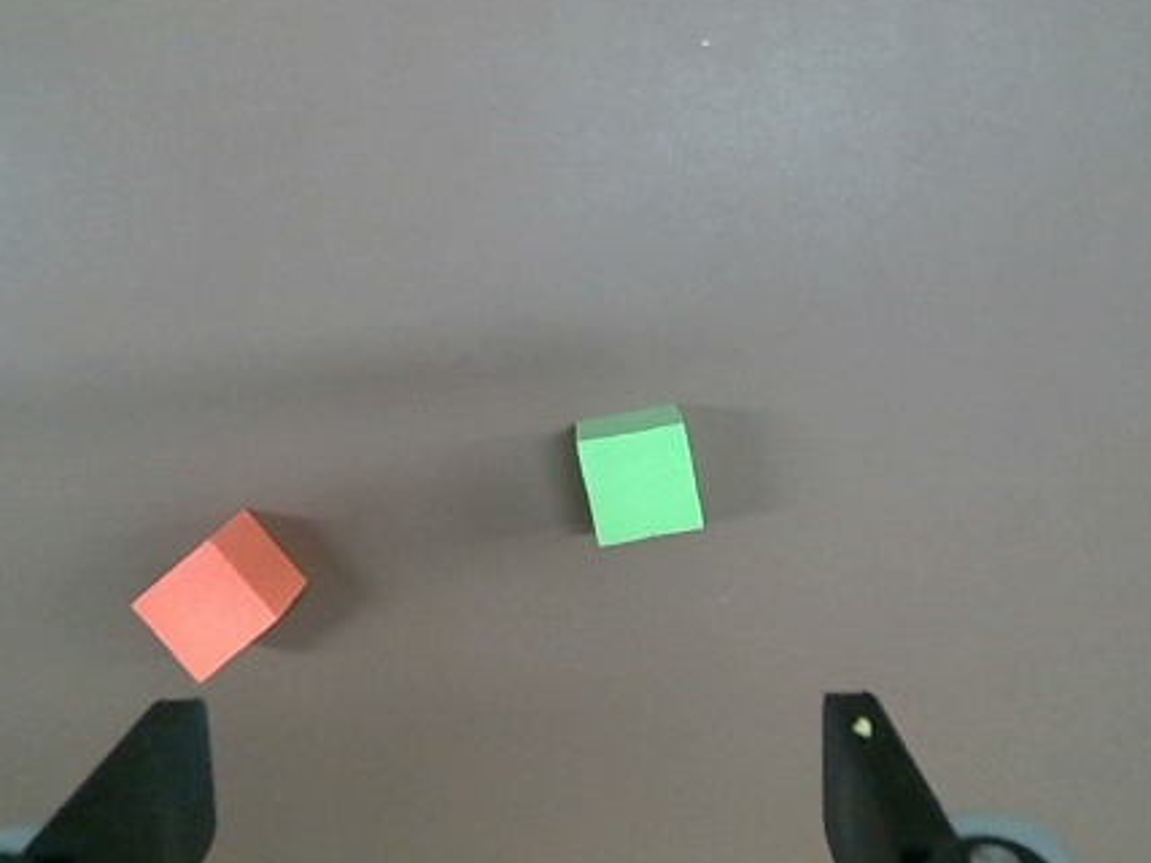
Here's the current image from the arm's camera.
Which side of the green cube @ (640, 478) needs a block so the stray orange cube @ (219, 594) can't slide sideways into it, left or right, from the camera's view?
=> left
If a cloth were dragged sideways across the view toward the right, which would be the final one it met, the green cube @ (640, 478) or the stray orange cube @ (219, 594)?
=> the green cube
